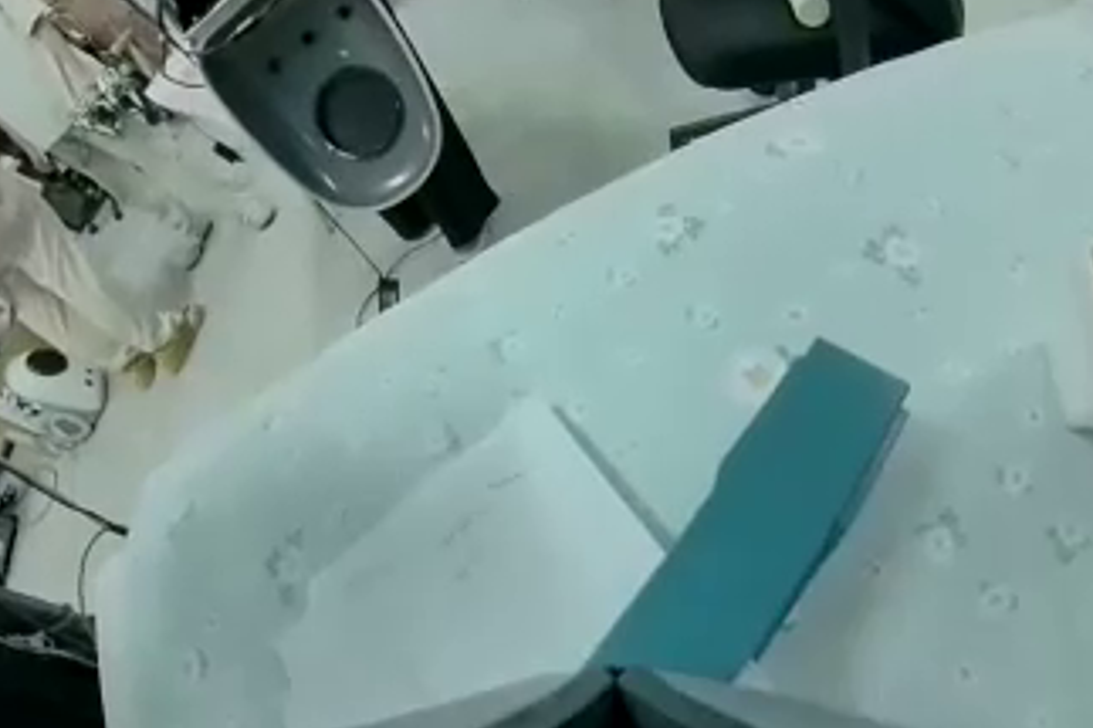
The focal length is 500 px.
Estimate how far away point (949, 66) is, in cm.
22.0
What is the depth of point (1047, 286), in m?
0.163
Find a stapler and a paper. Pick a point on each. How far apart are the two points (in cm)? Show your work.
Stapler: at (763, 499), depth ≈ 11.5 cm
Paper: at (448, 563), depth ≈ 17.7 cm
Offset in the image plane ≈ 10.3 cm
Depth offset = 17.7 - 11.5 = 6.2 cm
Straight-line distance = √(offset in the image plane² + depth offset²) = √(10.3² + 6.2²) = 12.0 cm
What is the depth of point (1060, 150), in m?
0.184
